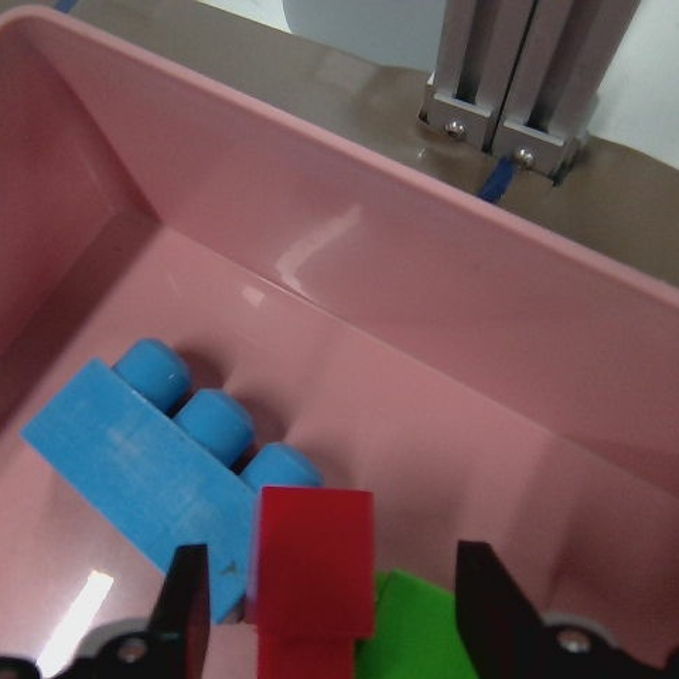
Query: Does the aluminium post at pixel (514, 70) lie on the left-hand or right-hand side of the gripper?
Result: right
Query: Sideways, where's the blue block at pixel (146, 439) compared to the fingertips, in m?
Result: left 0.059m
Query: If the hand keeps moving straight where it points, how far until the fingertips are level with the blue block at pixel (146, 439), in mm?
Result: roughly 66mm
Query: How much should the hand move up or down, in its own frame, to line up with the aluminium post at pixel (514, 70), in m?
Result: up 0.148m
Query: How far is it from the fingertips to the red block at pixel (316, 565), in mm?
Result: roughly 9mm
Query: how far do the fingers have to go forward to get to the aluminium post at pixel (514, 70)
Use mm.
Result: roughly 103mm
